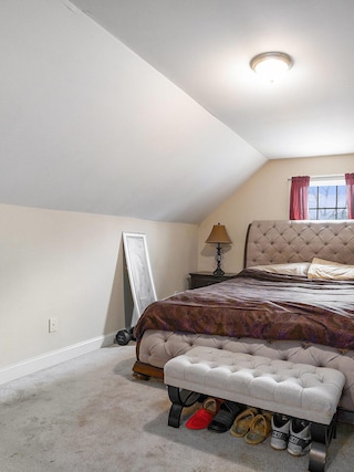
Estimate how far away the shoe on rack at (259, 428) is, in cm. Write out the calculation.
Edges: (267, 412), (253, 444)
Physical size across the view ≈ 20.5 cm
Apparent size = √((267 − 253)² + (444 − 412)²) = 35 px
Focal length ≈ 340 px
Distance = focal length × physical size / apparent size = 340 × 20.5 / 35 = 199.1 cm
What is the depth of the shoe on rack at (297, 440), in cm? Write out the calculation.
Edges: (302, 420), (296, 456)
Physical size across the view ≈ 19.7 cm
Apparent size = √((302 − 296)² + (456 − 420)²) = 36 px
Distance = focal length × physical size / apparent size = 340 × 19.7 / 36 = 186.1 cm
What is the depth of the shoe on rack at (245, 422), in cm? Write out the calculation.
Edges: (250, 407), (236, 437)
Physical size across the view ≈ 20.2 cm
Apparent size = √((250 − 236)² + (437 − 407)²) = 33 px
Distance = focal length × physical size / apparent size = 340 × 20.2 / 33 = 208.1 cm
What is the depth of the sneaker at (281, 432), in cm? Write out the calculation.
Edges: (281, 414), (279, 450)
Physical size across the view ≈ 20.0 cm
Apparent size = √((281 − 279)² + (450 − 414)²) = 36 px
Distance = focal length × physical size / apparent size = 340 × 20.0 / 36 = 188.9 cm
